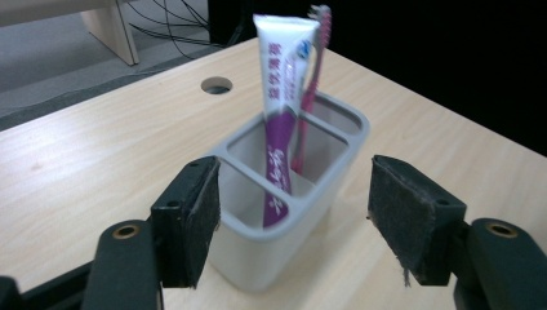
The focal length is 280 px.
Quick check: how far is the surface at column 177, row 160 from the surface at column 179, row 76? 17.9 centimetres
Length of the straight line joining the surface at column 270, row 235 and the surface at column 476, row 110? 86.3 centimetres
Give an estimate of the distance between the surface at column 293, row 82 and the surface at column 41, row 146. 31.2 centimetres
Give me the depth of the surface at column 476, row 110. 77.9 centimetres
